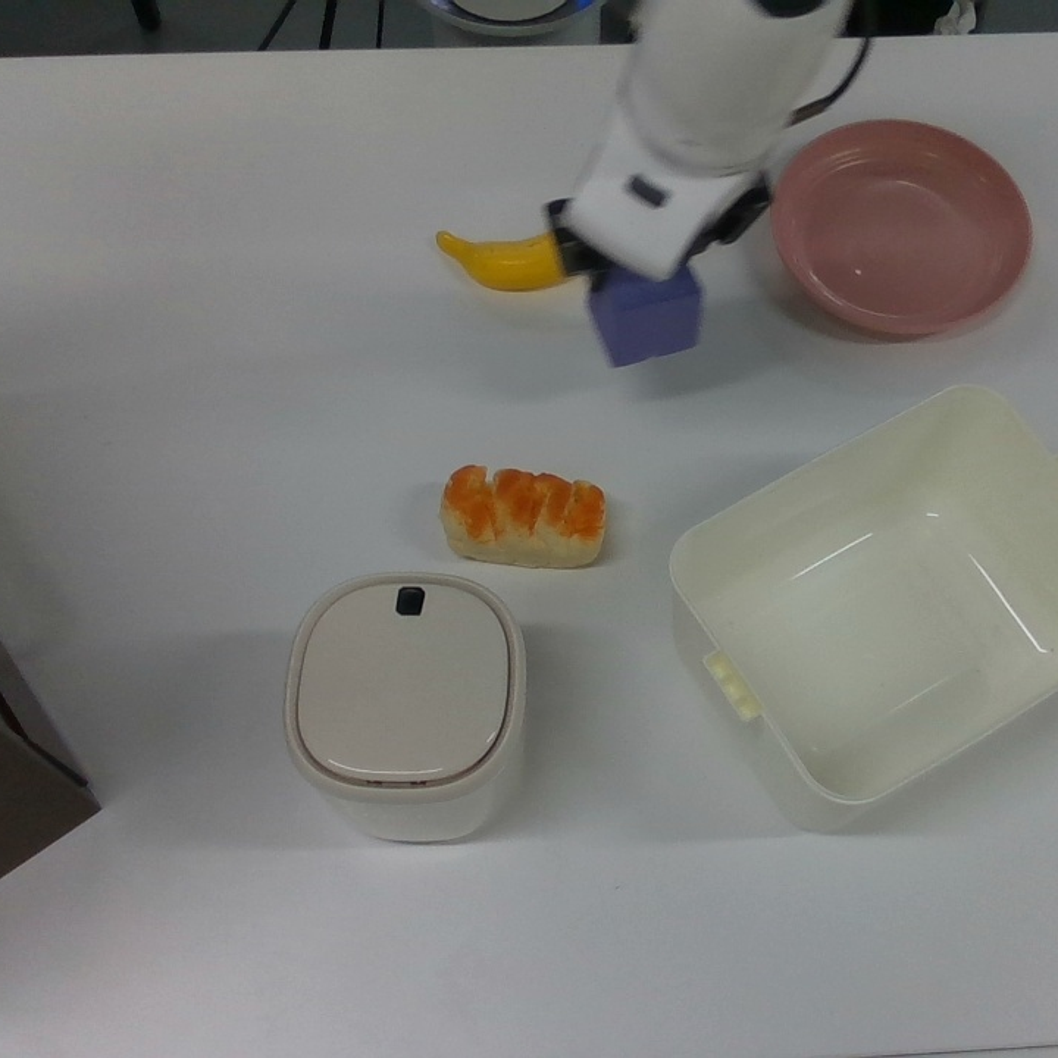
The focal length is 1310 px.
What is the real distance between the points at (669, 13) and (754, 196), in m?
0.23
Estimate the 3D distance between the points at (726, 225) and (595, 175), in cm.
18.7
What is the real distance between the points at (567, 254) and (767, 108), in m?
0.22
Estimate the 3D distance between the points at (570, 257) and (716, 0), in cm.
27.3
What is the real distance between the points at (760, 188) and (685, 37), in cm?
23.3
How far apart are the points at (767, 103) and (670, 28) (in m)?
0.06
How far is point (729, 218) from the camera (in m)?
0.84
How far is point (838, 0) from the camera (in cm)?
55.1
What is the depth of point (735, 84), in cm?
58.1
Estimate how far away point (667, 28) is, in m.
0.58
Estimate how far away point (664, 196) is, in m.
0.67
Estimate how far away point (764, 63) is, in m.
0.57
